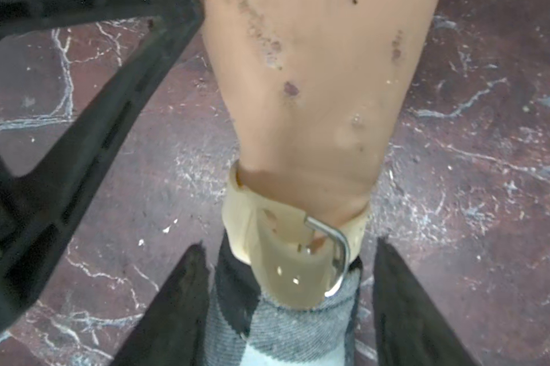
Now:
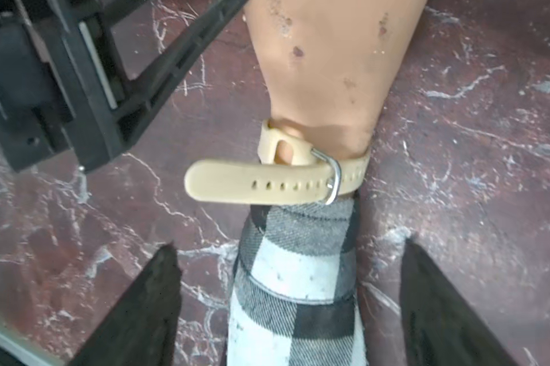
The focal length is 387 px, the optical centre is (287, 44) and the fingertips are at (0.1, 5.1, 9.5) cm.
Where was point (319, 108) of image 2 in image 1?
[317, 160]
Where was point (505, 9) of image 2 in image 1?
[509, 11]
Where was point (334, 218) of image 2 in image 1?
[340, 302]
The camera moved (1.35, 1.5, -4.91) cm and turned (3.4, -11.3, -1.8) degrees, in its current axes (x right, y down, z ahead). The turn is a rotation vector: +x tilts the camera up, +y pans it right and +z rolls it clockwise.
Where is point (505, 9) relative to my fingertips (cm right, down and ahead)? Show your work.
Match in image 1: (509, 11)
Lens distortion: small
Without the rotation = (509, 11) rotated by (-3.4, 11.3, 1.8) degrees = (625, 40)
Disparity in x = 625 - 505 = 120 px
Pixels from centre = 625 - 287 = 338 px
Depth = (focal length * move right - pixels from centre * move ahead) / disparity = (387 * 1.35 - 338 * (-4.91)) / 120 = (522.45 - (-1659.58)) / 120 = 2182.03 / 120 = 18.2 cm
Right of the camera ≈ 10.3 cm
Down from the camera ≈ -1.5 cm
Offset = (right, down, depth) - fingertips = (10.3, -1.5, 18.2) - (0.1, 5.1, 9.5) = (10.2, -6.6, 8.7) cm
Between the fingers? no
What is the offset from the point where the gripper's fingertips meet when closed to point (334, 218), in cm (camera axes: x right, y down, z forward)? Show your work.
Match in image 1: (340, 302)
Lens distortion: small
Without the rotation = (340, 302) rotated by (-3.4, 11.3, 1.8) degrees = (416, 353)
Disparity in y = 353 - 218 = 135 px
Pixels from centre = 353 - 44 = 309 px
Depth = (focal length * move down - pixels from centre * move ahead) / disparity = (387 * 1.5 - 309 * (-4.91)) / 135 = (580.5 - (-1517.19)) / 135 = 2097.69 / 135 = 15.5 cm
Right of the camera ≈ 1.9 cm
Down from the camera ≈ 6.6 cm
Offset = (right, down, depth) - fingertips = (1.9, 6.6, 15.5) - (0.1, 5.1, 9.5) = (1.8, 1.5, 6.0) cm
Between the fingers? no
